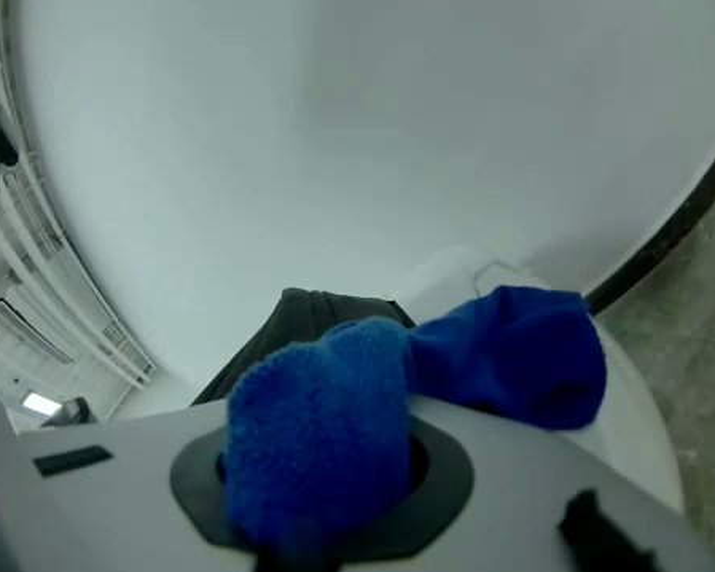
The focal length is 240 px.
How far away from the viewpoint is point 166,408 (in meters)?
3.160

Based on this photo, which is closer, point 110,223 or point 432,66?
point 432,66

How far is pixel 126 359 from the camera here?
235.9cm

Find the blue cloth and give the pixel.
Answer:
(336, 446)

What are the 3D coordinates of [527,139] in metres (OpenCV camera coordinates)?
(0.286, -0.229, 0.316)

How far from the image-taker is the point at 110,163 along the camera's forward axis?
0.519m

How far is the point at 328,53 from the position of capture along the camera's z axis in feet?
0.912

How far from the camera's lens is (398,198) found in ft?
1.433

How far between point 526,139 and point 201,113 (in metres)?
0.632

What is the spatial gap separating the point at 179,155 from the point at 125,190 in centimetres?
41.2

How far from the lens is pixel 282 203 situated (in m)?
0.502

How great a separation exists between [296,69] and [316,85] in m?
0.044

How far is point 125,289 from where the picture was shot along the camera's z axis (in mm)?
1153

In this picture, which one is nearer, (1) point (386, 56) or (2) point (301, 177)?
(1) point (386, 56)

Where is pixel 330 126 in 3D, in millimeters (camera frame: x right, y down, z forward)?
(-41, -278, 366)

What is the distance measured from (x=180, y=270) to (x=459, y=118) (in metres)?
1.021

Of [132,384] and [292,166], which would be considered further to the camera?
[132,384]

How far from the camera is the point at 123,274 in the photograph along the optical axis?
1.020m
